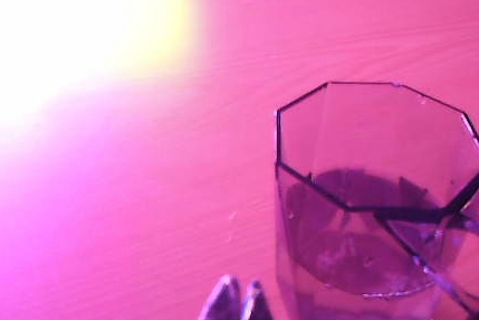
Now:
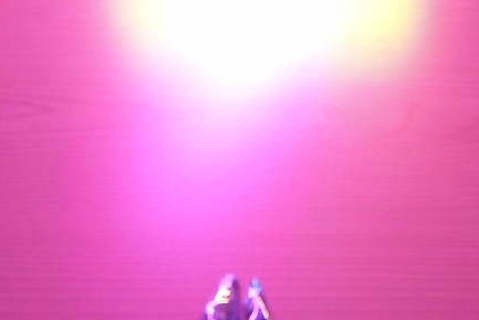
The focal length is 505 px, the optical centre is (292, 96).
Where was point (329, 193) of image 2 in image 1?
[14, 225]
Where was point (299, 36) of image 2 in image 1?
out of view
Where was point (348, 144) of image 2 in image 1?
[40, 167]
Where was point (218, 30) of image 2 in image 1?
out of view
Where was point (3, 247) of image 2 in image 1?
out of view
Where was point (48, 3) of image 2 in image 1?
out of view
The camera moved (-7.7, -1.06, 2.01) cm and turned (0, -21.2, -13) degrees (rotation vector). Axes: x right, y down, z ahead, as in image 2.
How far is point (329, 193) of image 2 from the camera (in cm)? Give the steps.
Same point in image 1: (14, 225)
Lens distortion: small
Corrected for the turn = (14, 225) rotated by (0, 21.2, 13) degrees = (205, 171)
Parallax in x = 205 - 329 = -124 px
Pixels from centre = 205 - 292 = -87 px
Depth = (focal length * move right - pixels from centre * move ahead) / parallax = (505 * (-7.7) - (-87) * 2.01) / (-124) = (-3888.5 - (-174.87)) / (-124) = -3713.63 / (-124) = 29.9 cm
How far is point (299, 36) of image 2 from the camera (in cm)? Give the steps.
Same point in image 1: out of view, so can't triangulate
Depth ≈ 47.2 cm
